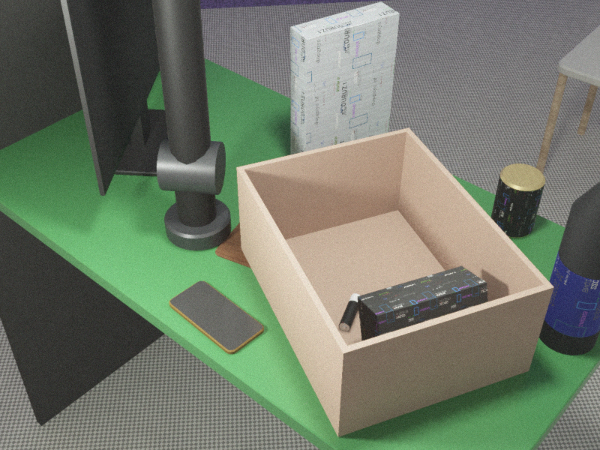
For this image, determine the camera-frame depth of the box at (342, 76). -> The depth is 1.37 meters.
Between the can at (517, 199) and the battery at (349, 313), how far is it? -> approx 0.35 meters
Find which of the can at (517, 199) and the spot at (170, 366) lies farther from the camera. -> Farther: the spot at (170, 366)
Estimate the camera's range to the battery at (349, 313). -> I'd estimate 1.19 meters.
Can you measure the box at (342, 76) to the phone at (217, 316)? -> Looks like 0.48 meters.
